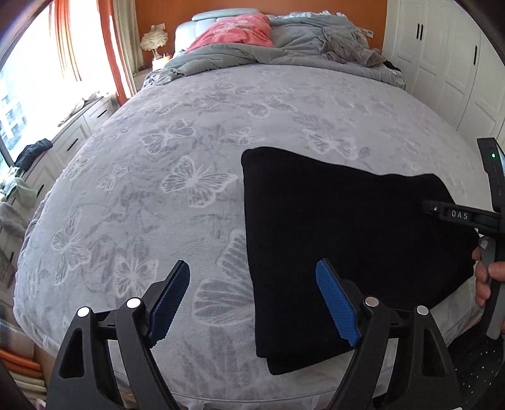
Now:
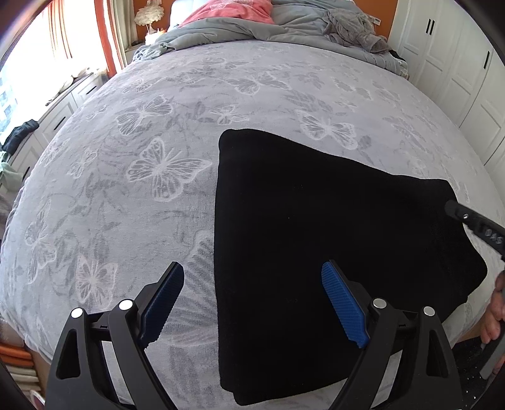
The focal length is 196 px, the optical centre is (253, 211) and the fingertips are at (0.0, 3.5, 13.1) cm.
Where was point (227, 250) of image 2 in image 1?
[256, 244]
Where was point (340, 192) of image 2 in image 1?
[344, 191]
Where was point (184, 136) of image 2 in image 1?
[210, 155]
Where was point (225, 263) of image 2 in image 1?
[255, 254]
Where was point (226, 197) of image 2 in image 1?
[251, 203]
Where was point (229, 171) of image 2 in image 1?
[252, 182]
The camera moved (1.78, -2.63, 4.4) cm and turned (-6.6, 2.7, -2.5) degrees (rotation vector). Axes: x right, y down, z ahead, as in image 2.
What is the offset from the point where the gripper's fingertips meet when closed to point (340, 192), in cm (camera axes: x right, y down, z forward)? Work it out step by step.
Match in image 1: (344, 191)
Lens distortion: small
Corrected for the turn = (344, 191) rotated by (6.6, -2.7, 2.5) degrees = (336, 172)
Disparity in y = 172 - 192 = -20 px
Pixels from centre = 172 - 211 = -39 px
Depth = (focal length * move down - pixels from centre * move ahead) / disparity = (196 * (-2.63) - (-39) * 4.4) / (-20) = (-515.48 - (-171.6)) / (-20) = -343.88 / (-20) = 17.2 cm
Right of the camera ≈ 8.2 cm
Down from the camera ≈ -1.8 cm
From the fingertips = (right, down, depth) - fingertips = (8.2, -1.8, 17.2) - (0.0, 3.5, 13.1) = (8.2, -5.3, 4.1) cm
If I closed now, would that point be between the fingertips? no
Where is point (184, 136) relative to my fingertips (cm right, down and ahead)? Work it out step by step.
Match in image 1: (210, 155)
Lens distortion: too large to triangulate
Estimated depth ≈ 26.2 cm
Right of the camera ≈ -10.2 cm
Down from the camera ≈ -11.1 cm
From the fingertips = (right, down, depth) - fingertips = (-10.2, -11.1, 26.2) - (0.0, 3.5, 13.1) = (-10.2, -14.6, 13.1) cm
If I closed now, would that point be between the fingertips? no
